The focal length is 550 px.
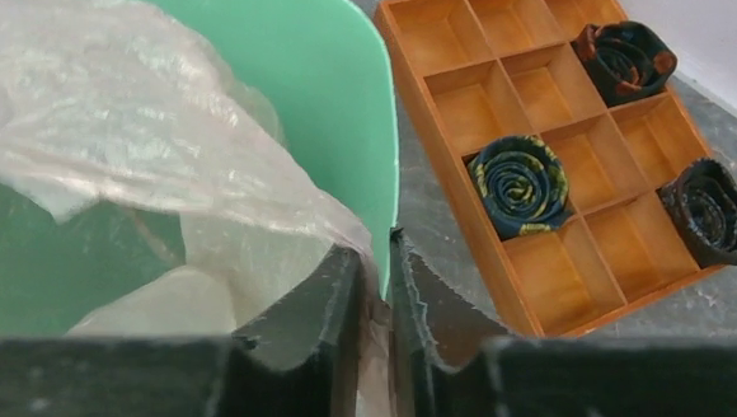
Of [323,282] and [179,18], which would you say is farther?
[179,18]

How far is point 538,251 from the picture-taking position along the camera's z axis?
19.64 inches

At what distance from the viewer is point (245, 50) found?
0.27 metres

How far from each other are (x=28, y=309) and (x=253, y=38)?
191mm

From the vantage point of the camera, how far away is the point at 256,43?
26.9 centimetres

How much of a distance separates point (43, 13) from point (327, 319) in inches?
6.55

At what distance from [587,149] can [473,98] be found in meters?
0.13

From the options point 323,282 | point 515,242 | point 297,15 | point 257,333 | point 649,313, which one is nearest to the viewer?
point 257,333

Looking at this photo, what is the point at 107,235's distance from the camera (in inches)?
12.97

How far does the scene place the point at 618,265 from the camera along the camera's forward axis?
509 mm

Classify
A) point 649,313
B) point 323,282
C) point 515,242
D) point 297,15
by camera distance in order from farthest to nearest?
point 649,313 → point 515,242 → point 297,15 → point 323,282

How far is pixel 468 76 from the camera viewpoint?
52.2 cm

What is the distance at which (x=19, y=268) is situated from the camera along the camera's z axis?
30.0 cm

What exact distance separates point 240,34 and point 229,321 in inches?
5.50

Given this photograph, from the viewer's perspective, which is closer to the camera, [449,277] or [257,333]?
[257,333]

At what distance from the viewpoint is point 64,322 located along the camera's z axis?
0.32 metres

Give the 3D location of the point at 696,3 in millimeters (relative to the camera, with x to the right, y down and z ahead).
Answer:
(352, -219, 564)

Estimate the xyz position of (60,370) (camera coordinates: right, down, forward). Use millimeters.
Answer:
(-18, 10, 33)

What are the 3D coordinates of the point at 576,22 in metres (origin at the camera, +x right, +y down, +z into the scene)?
(0.227, -0.203, 0.582)

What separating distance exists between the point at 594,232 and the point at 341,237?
0.44 m

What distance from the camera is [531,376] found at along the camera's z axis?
3.2cm

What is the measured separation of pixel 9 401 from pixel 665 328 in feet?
1.85

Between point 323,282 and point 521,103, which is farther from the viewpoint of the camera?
point 521,103
